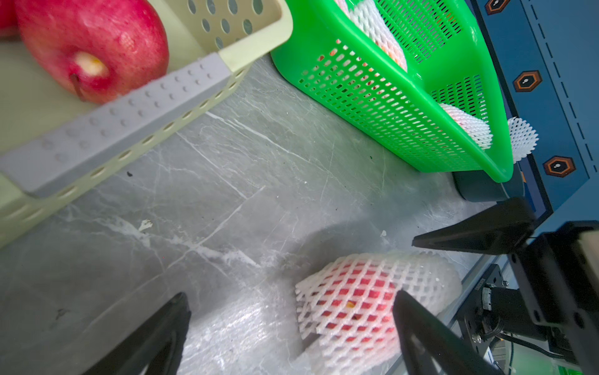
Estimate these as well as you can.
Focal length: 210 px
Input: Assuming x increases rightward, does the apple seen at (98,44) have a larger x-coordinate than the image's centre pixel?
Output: no
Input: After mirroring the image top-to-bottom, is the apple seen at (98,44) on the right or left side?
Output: left
